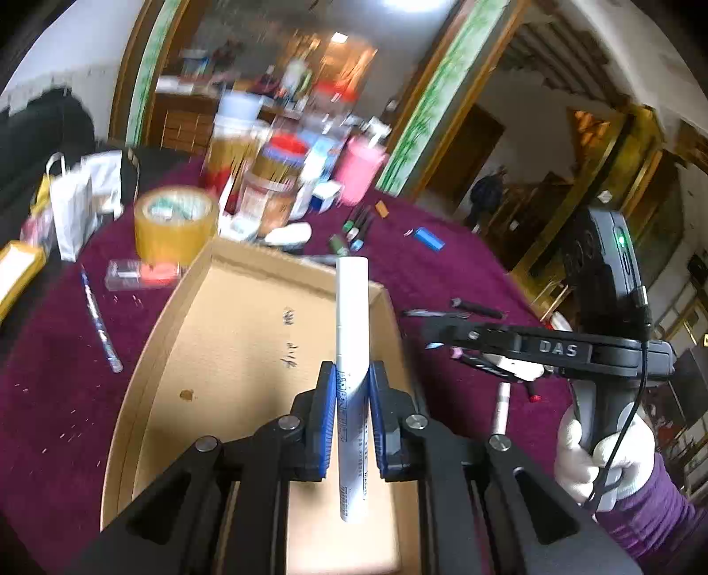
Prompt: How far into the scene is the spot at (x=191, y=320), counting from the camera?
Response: 0.216 meters

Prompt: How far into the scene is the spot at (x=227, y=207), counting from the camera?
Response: 0.350 meters

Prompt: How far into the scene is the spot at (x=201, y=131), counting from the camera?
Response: 0.934 meters

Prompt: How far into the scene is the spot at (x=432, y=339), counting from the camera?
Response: 0.174 meters

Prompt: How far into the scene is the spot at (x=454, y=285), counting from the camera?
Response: 0.498 meters

